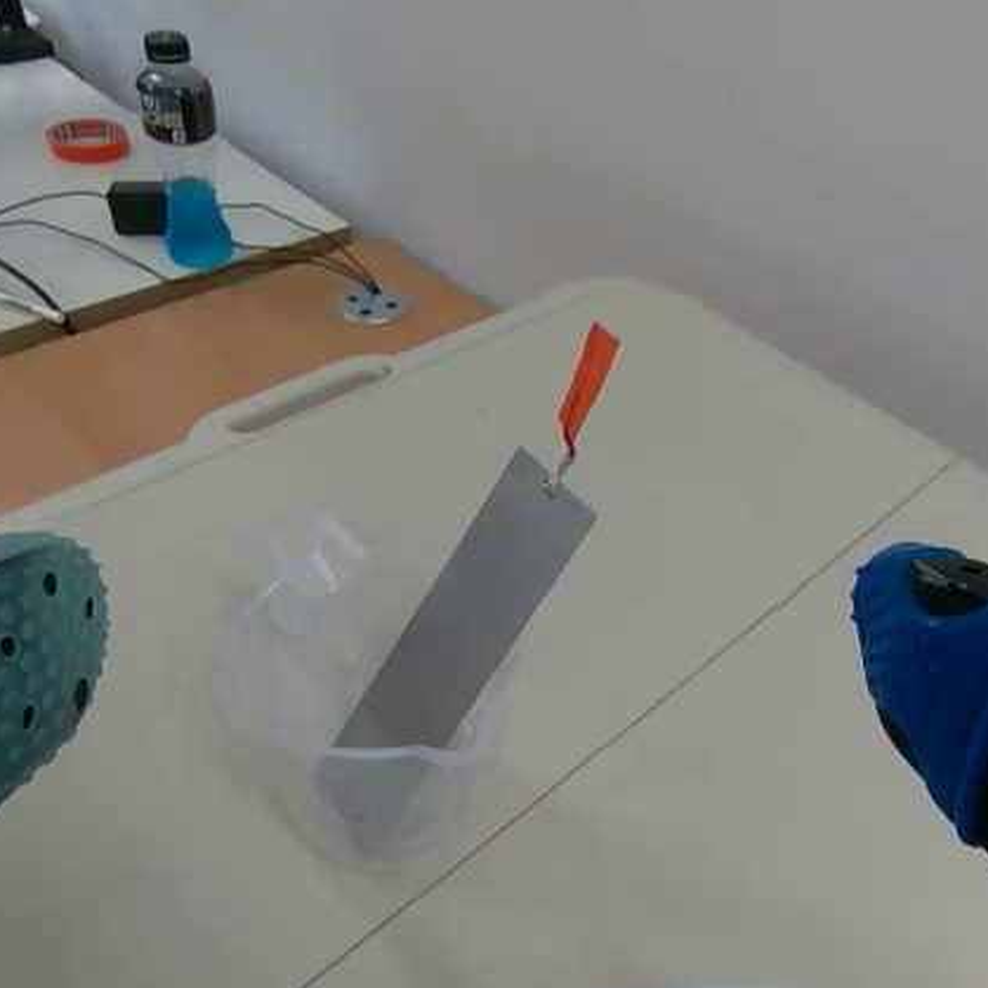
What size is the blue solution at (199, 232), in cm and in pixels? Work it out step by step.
Physical span ≈ 8.9 cm
Endpoints: (199, 178), (199, 267)
Apparent span = 267 - 178 = 89 px
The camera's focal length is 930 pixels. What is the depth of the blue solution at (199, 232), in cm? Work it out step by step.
Depth = focal length · physical span / apparent span = 930 · 8.9 / 89 = 93.0 cm
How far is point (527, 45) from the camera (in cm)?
79.7
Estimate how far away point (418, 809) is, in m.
0.304
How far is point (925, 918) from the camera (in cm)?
34.1
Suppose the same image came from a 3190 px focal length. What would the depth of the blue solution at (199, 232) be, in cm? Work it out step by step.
Depth = focal length · physical span / apparent span = 3190 · 8.9 / 89 = 319.0 cm
